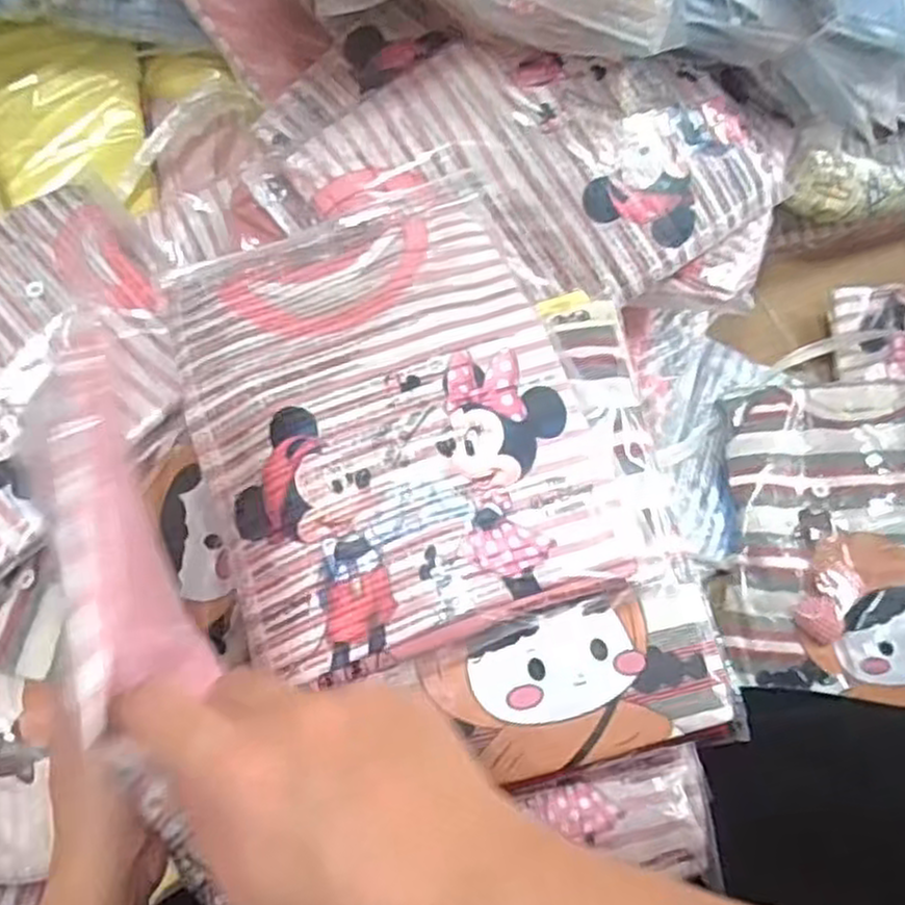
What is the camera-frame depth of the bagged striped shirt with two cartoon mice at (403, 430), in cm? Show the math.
Opposite edges: (329, 223), (468, 636)
Actual size parallel to the image plane ≈ 26.1 cm
Size in the image = √((468 − 329)² + (636 − 223)²) = 436 px
Focal length ≈ 800 px
Depth = focal length × actual size ÷ size in the image = 800 × 26.1 ÷ 436 = 47.9 cm
